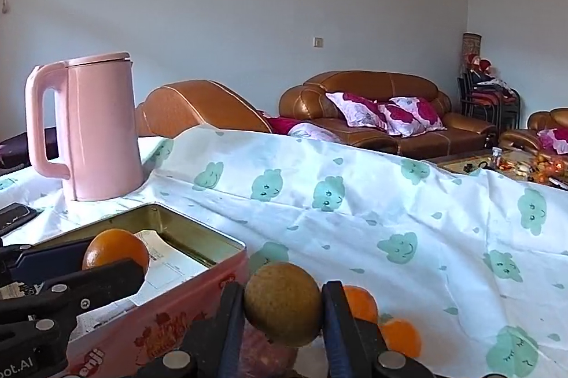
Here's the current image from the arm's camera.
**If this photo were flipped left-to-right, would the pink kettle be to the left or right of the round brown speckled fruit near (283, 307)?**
right

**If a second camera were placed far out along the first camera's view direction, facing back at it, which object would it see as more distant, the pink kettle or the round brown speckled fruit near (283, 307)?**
the round brown speckled fruit

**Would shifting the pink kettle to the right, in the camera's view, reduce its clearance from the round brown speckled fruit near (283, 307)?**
yes

